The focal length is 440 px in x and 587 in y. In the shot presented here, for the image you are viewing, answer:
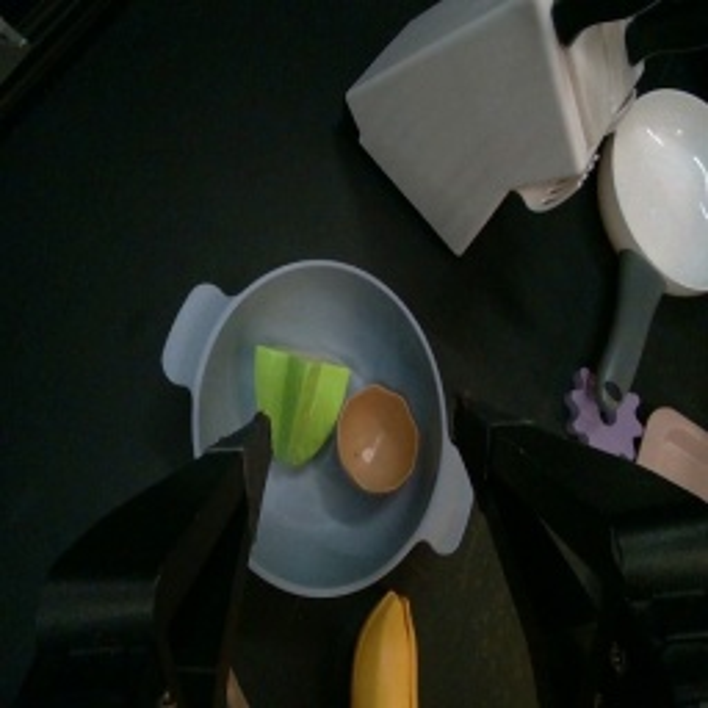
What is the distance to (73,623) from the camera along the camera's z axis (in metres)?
0.069

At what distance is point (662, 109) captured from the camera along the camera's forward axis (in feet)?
1.168

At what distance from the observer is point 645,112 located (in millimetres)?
355

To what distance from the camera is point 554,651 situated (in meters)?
0.100

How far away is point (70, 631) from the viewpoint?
6.9cm

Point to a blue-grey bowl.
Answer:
[206, 432]
